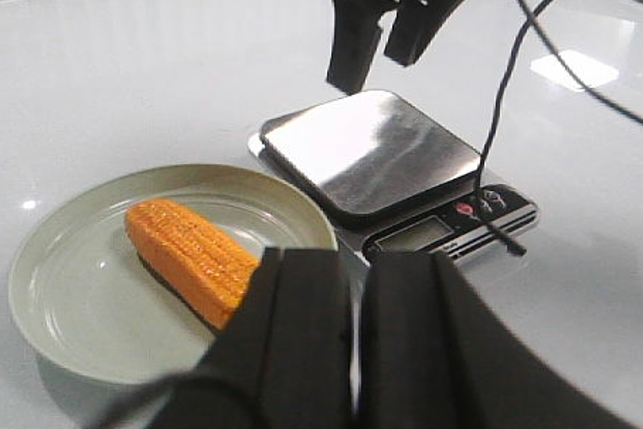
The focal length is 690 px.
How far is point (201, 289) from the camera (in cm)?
40.0
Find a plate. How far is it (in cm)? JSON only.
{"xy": [85, 302], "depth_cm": 42.4}
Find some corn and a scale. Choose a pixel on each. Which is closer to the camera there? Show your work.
Corn: at (208, 269), depth ≈ 40.7 cm
Scale: at (391, 177), depth ≈ 50.8 cm
Compare the depths: 40.7 < 50.8
Closer: corn
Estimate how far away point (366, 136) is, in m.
0.552
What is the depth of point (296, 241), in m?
0.481
